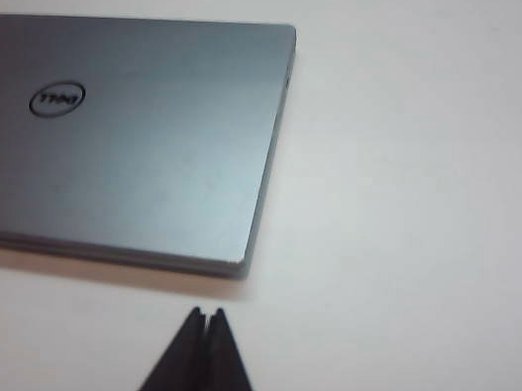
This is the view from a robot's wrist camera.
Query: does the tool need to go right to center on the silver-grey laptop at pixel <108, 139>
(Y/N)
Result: N
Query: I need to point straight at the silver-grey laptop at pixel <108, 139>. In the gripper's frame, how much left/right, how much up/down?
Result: 8.9 centimetres left / 6.6 centimetres down
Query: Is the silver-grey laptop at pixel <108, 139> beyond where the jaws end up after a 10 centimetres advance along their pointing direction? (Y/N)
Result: Y
